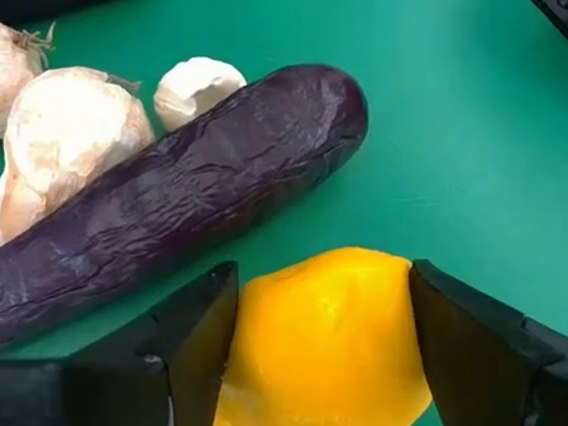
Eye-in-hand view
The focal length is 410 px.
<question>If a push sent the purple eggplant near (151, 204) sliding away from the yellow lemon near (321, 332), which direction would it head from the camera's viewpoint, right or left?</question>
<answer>Left.</answer>
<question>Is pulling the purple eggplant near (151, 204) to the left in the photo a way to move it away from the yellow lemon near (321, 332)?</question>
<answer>Yes.</answer>
